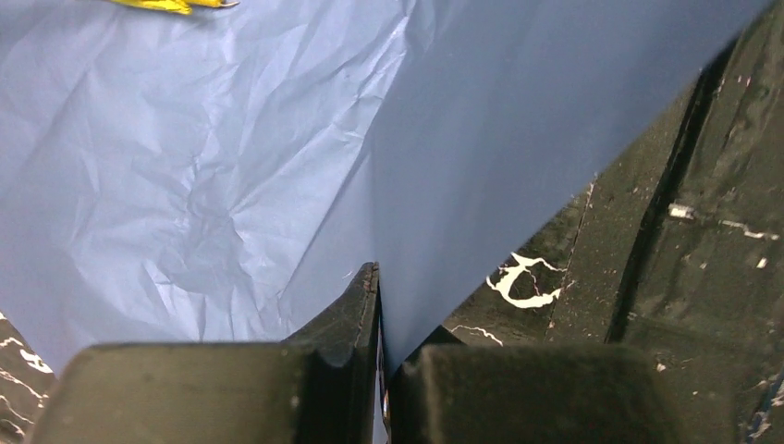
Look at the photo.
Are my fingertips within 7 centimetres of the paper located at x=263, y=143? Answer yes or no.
no

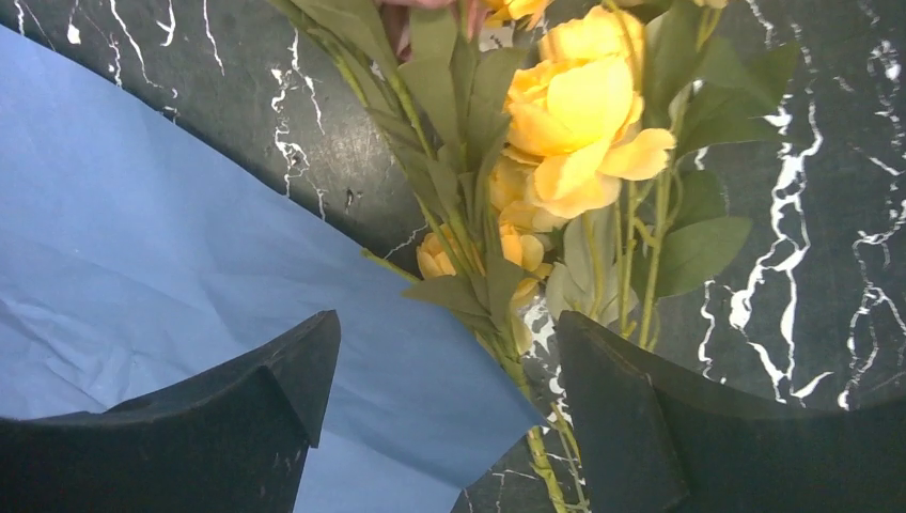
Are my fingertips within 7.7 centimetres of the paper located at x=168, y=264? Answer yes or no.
no

